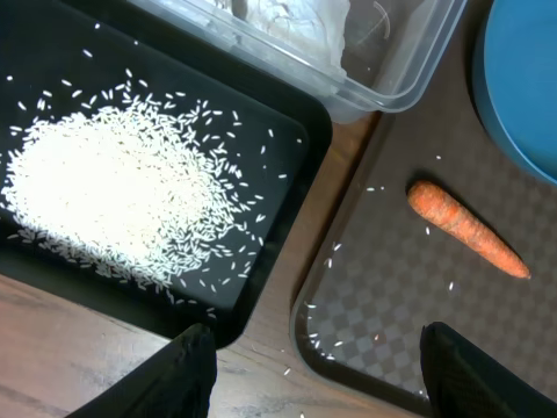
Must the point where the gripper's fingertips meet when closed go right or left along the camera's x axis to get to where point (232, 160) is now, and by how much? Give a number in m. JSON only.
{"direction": "left", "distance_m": 0.043}

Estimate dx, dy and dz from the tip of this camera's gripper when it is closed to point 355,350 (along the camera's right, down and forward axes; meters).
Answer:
(0.055, 0.081, 0.208)

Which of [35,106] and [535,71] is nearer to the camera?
[35,106]

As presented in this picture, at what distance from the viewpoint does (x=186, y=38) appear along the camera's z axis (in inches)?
10.57

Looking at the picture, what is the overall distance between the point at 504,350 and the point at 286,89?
0.29 m

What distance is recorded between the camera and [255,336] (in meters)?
0.30

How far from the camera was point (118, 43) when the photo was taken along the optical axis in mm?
288

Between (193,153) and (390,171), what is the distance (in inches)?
6.18

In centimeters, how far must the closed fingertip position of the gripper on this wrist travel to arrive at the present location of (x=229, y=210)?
20.7

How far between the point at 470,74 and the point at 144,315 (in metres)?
0.33

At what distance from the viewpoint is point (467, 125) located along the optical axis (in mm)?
309

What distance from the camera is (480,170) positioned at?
1.019 ft

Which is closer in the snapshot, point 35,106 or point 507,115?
point 35,106

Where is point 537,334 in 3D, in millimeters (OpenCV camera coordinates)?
(233, 113, 315)

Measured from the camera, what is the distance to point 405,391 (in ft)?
1.00

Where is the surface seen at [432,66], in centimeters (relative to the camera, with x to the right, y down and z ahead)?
(8.9, -8.2, 21.0)

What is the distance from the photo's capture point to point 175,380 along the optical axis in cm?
7.7

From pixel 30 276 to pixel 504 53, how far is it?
409mm

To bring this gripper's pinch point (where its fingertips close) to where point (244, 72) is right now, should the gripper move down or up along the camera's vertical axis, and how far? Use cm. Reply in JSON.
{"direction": "up", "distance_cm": 13.2}

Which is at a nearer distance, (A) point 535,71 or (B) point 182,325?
(B) point 182,325

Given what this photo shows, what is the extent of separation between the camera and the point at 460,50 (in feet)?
1.01

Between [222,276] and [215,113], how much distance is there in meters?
0.12

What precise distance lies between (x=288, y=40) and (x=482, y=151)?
18.8cm

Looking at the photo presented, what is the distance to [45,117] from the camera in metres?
0.28

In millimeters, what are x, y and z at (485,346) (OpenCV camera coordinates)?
(181, 120, 311)
